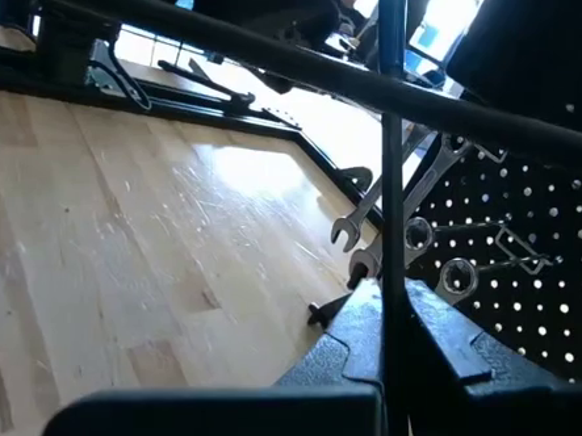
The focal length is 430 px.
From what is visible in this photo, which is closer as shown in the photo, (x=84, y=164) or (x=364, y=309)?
(x=364, y=309)

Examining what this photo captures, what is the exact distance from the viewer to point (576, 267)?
0.281m

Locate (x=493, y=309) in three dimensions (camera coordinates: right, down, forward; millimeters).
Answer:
(163, 74, 324)

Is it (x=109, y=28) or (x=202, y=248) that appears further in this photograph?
(x=109, y=28)

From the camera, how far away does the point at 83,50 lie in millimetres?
532

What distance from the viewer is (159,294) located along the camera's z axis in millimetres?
365

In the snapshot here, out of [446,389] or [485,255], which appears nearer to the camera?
[446,389]

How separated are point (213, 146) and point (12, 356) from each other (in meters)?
0.397

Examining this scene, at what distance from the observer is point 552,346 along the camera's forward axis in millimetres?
290

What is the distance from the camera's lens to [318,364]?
0.063 metres

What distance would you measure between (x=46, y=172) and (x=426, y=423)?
44.4cm

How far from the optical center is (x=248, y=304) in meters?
0.398

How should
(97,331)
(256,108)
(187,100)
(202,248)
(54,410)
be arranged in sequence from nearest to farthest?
(54,410), (97,331), (202,248), (187,100), (256,108)

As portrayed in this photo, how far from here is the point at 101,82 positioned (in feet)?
1.889

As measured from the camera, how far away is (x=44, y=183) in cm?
41.8

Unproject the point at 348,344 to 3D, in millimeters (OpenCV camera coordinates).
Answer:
(10, 21, 70)

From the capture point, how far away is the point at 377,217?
641 millimetres

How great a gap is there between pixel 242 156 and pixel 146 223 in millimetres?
240

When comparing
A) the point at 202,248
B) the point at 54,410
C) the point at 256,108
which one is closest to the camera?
the point at 54,410

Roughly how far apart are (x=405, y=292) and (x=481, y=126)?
1.64 inches

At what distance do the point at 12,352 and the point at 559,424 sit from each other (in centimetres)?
32.0

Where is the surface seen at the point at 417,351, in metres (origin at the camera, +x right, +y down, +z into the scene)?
(0.023, 0.025, 0.076)

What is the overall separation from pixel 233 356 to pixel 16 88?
1.307ft
